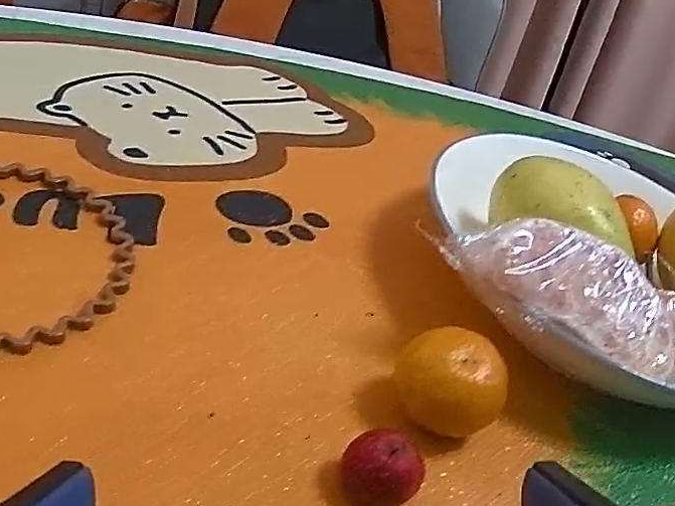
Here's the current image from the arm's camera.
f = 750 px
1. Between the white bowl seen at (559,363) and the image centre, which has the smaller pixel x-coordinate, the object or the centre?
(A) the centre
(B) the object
(A)
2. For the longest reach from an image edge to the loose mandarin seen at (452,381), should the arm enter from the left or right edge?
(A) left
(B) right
(A)
